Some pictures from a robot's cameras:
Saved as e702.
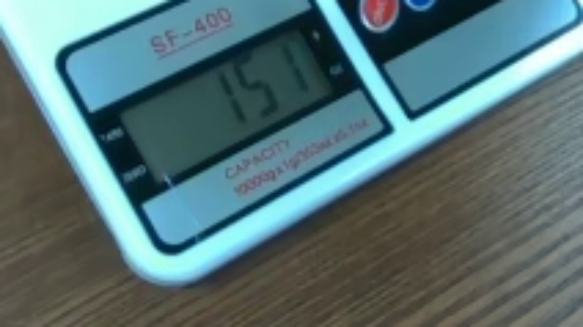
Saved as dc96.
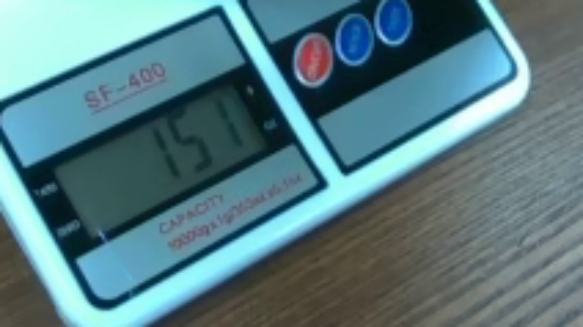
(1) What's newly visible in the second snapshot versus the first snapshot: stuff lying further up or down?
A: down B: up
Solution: B
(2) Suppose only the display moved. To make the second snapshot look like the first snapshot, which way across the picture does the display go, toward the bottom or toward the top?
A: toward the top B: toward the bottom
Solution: A
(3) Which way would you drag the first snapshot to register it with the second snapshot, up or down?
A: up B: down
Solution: B
